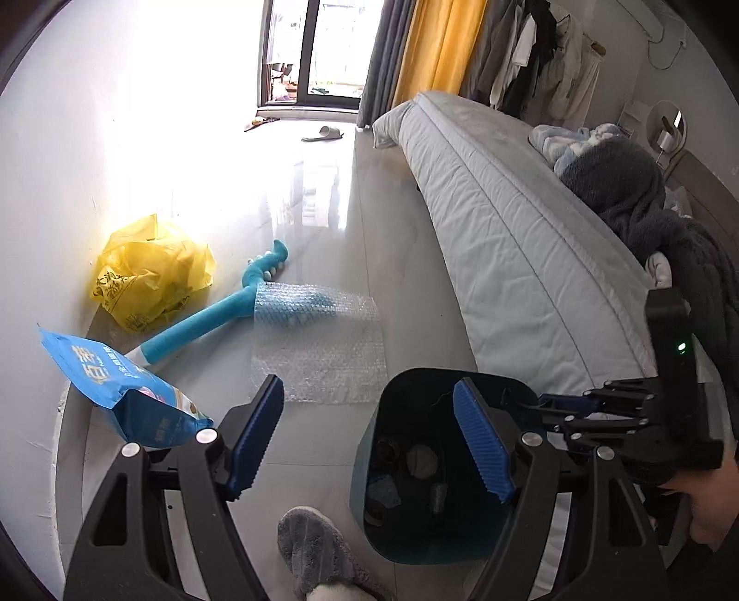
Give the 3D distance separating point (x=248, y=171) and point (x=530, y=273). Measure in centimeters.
119.2 centimeters

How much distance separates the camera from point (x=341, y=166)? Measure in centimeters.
119.4 centimeters

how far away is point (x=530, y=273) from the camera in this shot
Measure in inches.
13.3 inches

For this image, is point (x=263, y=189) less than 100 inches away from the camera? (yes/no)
yes

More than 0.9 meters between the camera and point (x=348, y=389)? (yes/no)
no

